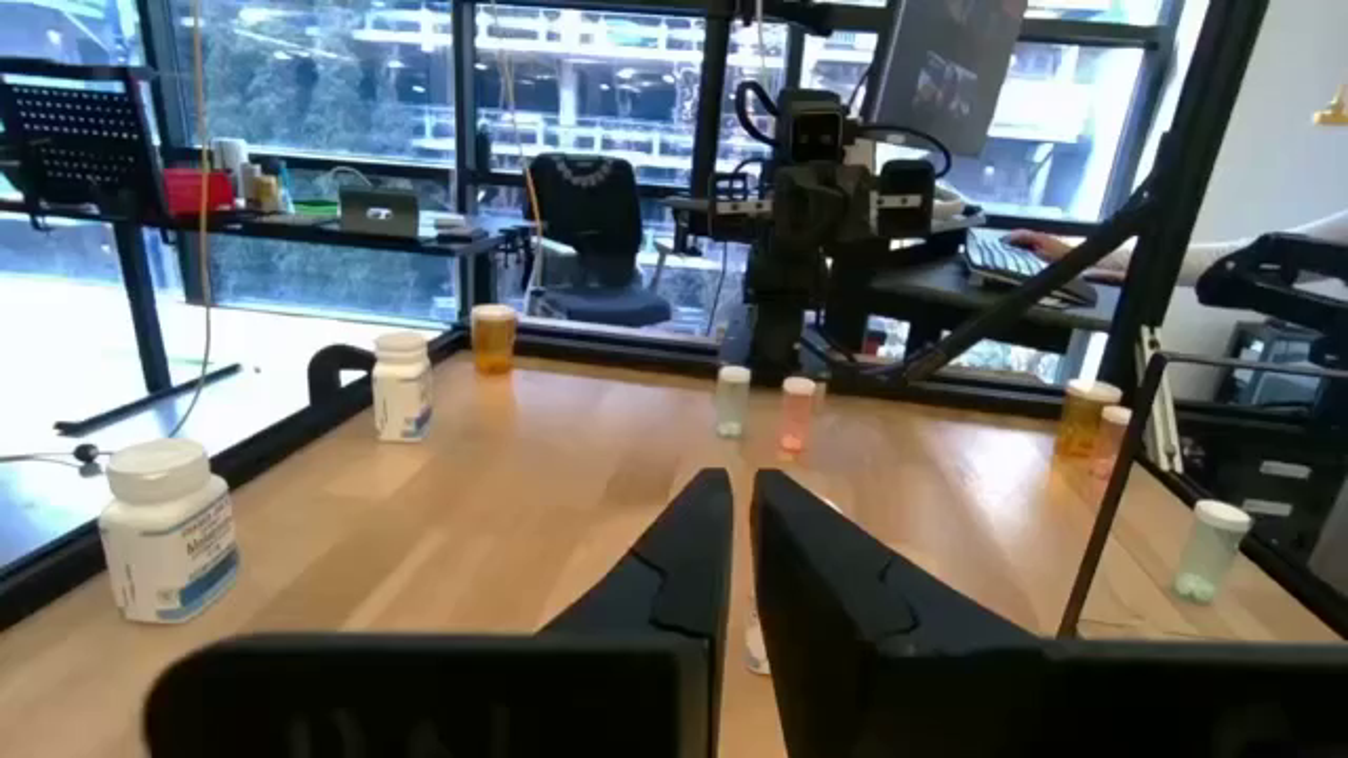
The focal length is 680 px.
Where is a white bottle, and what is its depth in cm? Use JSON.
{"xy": [165, 525], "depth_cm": 32.4}
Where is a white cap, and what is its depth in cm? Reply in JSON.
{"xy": [156, 470], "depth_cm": 32.1}
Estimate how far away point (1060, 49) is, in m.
2.338
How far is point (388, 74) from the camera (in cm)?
262.8
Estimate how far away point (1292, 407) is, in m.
0.734
